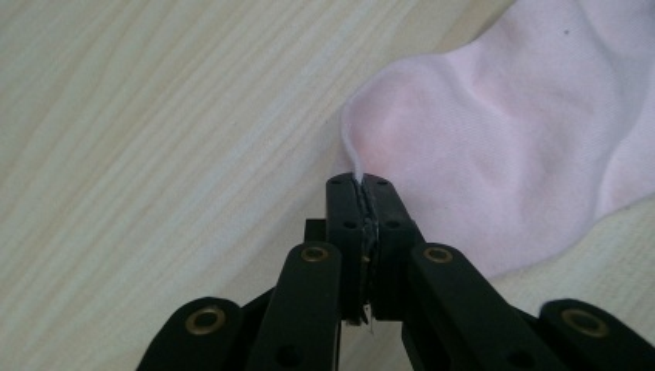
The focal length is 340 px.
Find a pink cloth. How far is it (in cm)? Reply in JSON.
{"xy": [504, 127], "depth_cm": 11.8}
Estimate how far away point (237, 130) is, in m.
0.13
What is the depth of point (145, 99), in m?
0.14
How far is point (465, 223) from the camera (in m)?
0.10
